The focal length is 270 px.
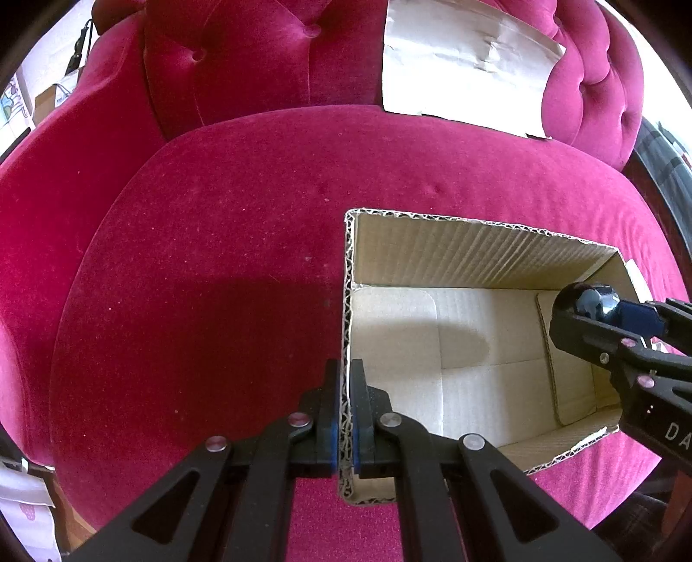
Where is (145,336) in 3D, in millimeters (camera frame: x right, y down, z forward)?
(-151, 31, 166)

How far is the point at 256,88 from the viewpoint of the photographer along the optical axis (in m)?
0.31

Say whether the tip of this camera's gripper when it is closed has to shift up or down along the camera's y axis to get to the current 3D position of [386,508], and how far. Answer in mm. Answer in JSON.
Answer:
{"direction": "down", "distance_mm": 85}

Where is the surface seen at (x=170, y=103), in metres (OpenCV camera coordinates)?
(-0.293, -0.339, 0.296)

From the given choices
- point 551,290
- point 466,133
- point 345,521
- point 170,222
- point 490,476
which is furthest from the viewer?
point 466,133

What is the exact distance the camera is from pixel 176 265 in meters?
0.20

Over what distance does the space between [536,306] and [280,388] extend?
0.642 feet

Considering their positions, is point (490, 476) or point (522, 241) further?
point (522, 241)

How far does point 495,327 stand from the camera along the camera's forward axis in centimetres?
15.8

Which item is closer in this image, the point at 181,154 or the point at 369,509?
the point at 369,509

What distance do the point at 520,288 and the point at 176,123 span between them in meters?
0.56

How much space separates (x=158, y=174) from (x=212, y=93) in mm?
178

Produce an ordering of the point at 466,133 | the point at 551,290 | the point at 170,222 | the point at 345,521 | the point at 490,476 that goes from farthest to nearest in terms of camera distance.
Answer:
1. the point at 466,133
2. the point at 170,222
3. the point at 551,290
4. the point at 345,521
5. the point at 490,476

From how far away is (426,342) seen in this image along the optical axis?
0.16 m

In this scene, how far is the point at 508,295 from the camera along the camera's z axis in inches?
6.60

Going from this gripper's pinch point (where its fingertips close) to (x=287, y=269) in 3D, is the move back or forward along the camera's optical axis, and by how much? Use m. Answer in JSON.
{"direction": "forward", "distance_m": 0.057}

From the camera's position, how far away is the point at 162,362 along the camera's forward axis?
157 millimetres

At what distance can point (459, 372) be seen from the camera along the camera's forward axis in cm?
14.7

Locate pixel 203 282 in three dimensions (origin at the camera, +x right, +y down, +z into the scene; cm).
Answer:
(-10.5, -1.1, 18.6)

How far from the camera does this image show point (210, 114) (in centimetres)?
33.6

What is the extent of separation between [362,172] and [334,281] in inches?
4.95

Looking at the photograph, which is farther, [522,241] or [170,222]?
[170,222]

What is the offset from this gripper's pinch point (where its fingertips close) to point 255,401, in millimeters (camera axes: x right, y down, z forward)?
(-50, 28, 16)

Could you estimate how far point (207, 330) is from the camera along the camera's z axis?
168mm

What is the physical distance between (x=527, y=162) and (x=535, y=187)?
0.06 m

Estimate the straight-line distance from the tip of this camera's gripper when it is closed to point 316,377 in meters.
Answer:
0.03

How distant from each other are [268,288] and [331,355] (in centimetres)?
6.5
